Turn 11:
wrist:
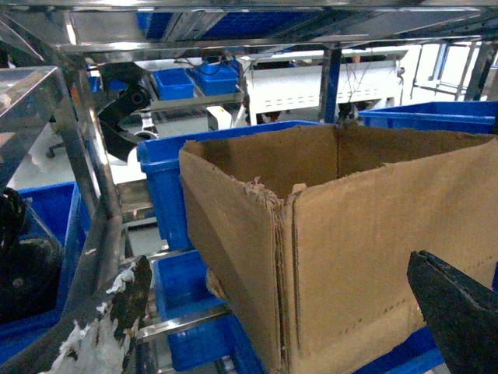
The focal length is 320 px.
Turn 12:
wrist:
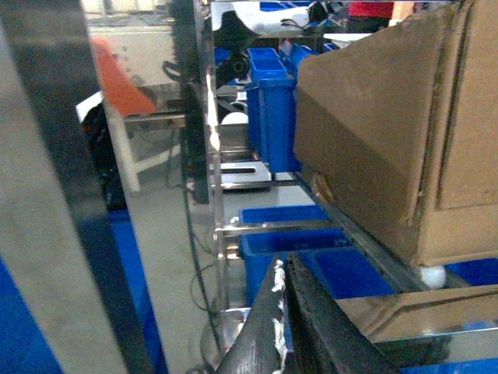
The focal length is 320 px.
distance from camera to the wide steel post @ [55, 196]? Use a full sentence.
The wide steel post @ [55, 196] appears at a camera distance of 134 millimetres.
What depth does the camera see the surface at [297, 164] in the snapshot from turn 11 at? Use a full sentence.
The surface at [297, 164] in the snapshot from turn 11 appears at a camera distance of 597 millimetres.
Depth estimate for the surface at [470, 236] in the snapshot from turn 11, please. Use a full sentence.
The surface at [470, 236] in the snapshot from turn 11 has a depth from the camera of 345 millimetres.
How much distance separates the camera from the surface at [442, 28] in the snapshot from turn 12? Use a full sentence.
The camera sees the surface at [442, 28] in the snapshot from turn 12 at a depth of 208 millimetres.
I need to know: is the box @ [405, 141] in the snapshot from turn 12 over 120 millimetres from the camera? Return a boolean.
true
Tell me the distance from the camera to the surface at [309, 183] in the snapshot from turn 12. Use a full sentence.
The surface at [309, 183] in the snapshot from turn 12 lies at roughly 569 millimetres from the camera.
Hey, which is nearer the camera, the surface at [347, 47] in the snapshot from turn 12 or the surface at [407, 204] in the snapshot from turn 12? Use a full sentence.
The nearer to the camera, of the surface at [347, 47] in the snapshot from turn 12 and the surface at [407, 204] in the snapshot from turn 12, is the surface at [407, 204] in the snapshot from turn 12.
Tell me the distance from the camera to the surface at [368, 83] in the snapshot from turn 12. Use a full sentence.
The camera's distance to the surface at [368, 83] in the snapshot from turn 12 comes out to 307 millimetres.
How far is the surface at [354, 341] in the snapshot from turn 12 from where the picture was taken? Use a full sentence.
The camera's distance to the surface at [354, 341] in the snapshot from turn 12 comes out to 65 millimetres.
